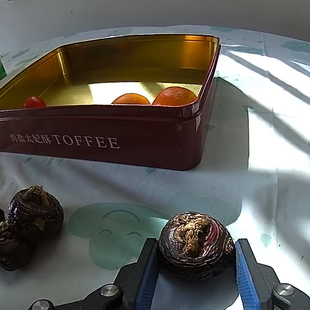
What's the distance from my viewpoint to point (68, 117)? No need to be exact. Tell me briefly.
160 mm or so.
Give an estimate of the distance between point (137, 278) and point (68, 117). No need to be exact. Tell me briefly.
~121 mm
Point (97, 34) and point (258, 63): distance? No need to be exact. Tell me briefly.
396 mm
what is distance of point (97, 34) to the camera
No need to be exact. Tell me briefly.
Roughly 516 mm.
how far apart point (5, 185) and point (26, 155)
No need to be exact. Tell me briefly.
Approximately 38 mm.
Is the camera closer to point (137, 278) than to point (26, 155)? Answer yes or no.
yes
